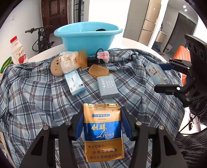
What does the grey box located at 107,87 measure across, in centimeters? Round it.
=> Roughly 5 centimeters.
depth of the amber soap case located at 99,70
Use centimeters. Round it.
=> Roughly 25 centimeters.
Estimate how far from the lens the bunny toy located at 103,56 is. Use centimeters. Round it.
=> Roughly 26 centimeters.
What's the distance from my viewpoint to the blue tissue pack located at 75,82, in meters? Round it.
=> Roughly 0.21 meters.
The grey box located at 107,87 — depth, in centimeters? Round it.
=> Roughly 21 centimeters.
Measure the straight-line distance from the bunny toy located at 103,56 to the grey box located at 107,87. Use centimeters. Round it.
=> Roughly 12 centimeters.
